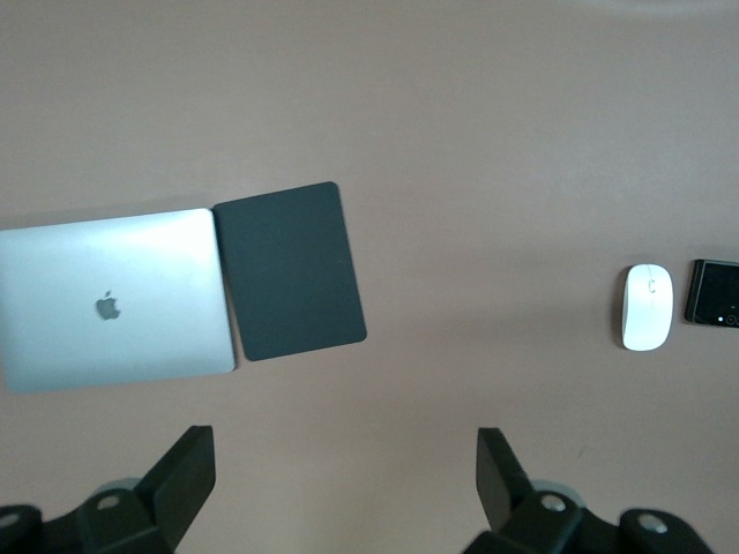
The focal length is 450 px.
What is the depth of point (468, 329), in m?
0.585
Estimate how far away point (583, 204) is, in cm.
56.6
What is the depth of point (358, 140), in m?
0.553
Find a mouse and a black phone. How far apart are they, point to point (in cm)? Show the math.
Mouse: pixel (648, 291), depth ~ 55.7 cm
Black phone: pixel (711, 305), depth ~ 57.1 cm
Gap in the image plane ~ 9.3 cm
Depth gap = 57.1 - 55.7 = 1.4 cm
Total distance = sqrt(gap in the image plane**2 + depth gap**2) = sqrt(9.3**2 + 1.4**2) = 9.4 cm
